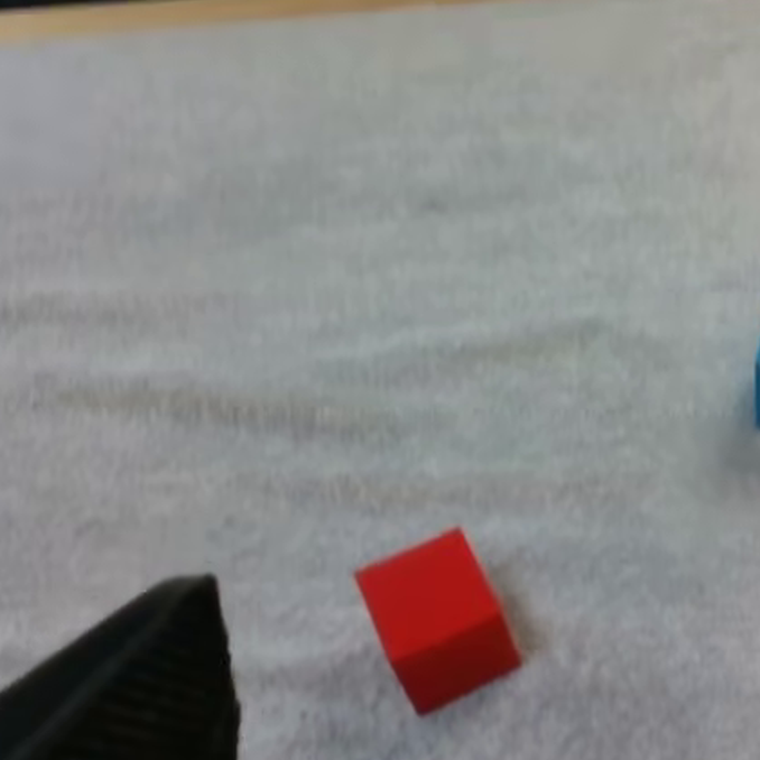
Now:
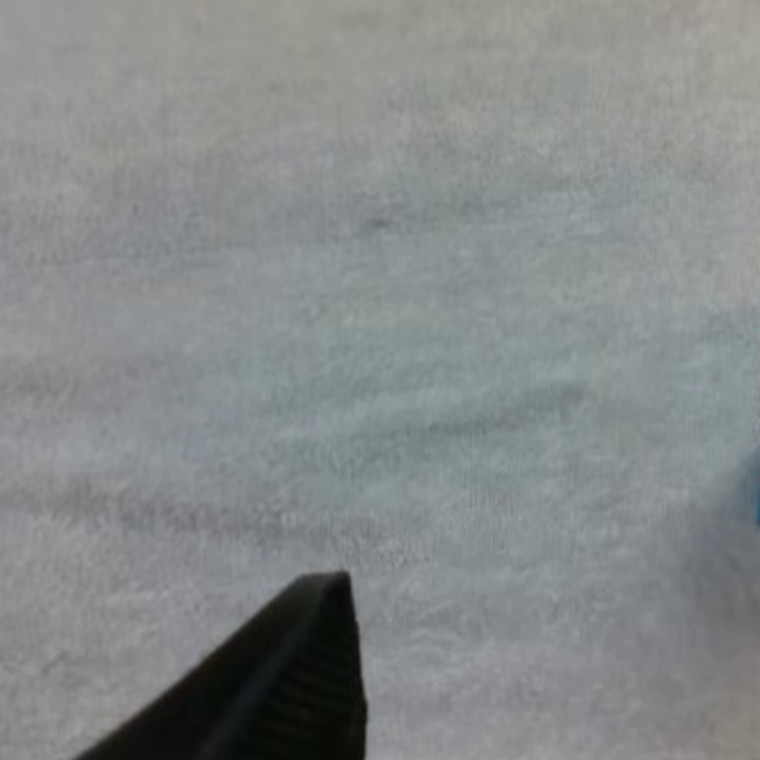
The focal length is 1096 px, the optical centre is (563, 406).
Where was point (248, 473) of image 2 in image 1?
[290, 384]
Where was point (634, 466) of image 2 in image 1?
[643, 384]
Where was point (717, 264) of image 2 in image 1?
[729, 238]
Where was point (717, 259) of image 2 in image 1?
[730, 234]
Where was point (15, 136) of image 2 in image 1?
[127, 145]
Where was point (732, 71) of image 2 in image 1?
[750, 106]
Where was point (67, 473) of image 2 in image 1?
[128, 381]
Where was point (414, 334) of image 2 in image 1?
[453, 285]
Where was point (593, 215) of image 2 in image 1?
[620, 203]
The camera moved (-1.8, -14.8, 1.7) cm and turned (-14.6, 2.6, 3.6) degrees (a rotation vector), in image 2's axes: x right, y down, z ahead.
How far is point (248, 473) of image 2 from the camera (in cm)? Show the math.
Same point in image 1: (290, 384)
Lens distortion: small
Without the rotation = (290, 384) rotated by (14.6, -2.6, -3.6) degrees = (215, 115)
Parallax in y = 115 - 473 = -358 px
Pixels from centre = 115 - 406 = -291 px
Depth = (focal length * move down - pixels from centre * move ahead) / parallax = (1096 * (-14.8) - (-291) * 1.7) / (-358) = (-16220.8 - (-494.7)) / (-358) = -15726.1 / (-358) = 43.9 cm
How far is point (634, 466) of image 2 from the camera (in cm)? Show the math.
Same point in image 1: (643, 384)
Lens distortion: small
Without the rotation = (643, 384) rotated by (14.6, -2.6, -3.6) degrees = (584, 94)
Parallax in y = 94 - 466 = -372 px
Pixels from centre = 94 - 406 = -312 px
Depth = (focal length * move down - pixels from centre * move ahead) / parallax = (1096 * (-14.8) - (-312) * 1.7) / (-372) = (-16220.8 - (-530.4)) / (-372) = -15690.4 / (-372) = 42.2 cm
